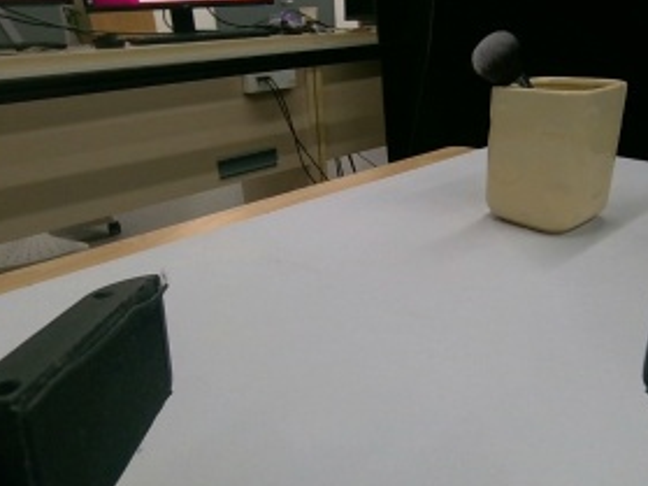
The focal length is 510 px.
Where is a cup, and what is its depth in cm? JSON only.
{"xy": [553, 133], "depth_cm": 36.5}
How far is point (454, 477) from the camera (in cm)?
19.6
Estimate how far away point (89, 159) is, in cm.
130.3
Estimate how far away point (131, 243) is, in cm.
48.3
